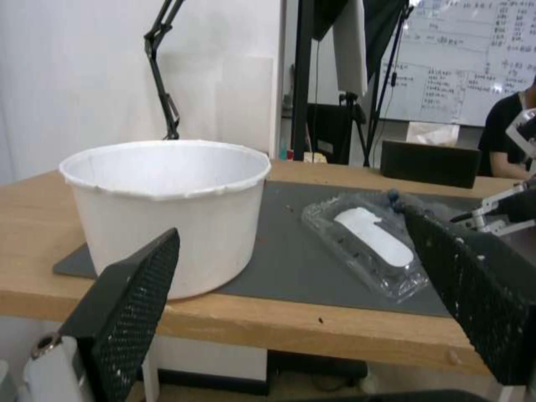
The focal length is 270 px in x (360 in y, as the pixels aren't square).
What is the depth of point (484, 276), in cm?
7.3
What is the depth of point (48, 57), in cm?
86.2
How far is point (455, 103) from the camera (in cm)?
240.6
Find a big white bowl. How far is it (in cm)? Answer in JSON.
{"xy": [167, 207], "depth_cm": 22.6}
